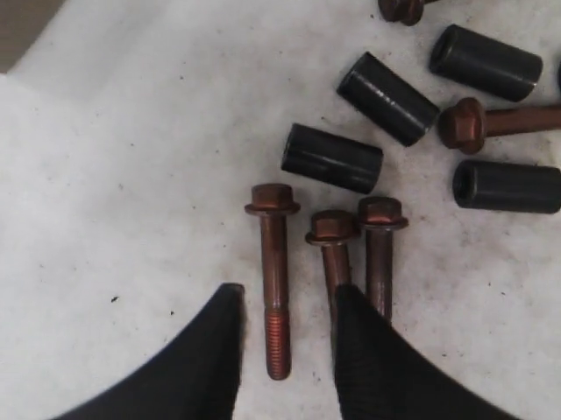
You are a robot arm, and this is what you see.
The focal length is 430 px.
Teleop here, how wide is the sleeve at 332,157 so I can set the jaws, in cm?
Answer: 1.7 cm.
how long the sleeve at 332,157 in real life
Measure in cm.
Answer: 3.4 cm.
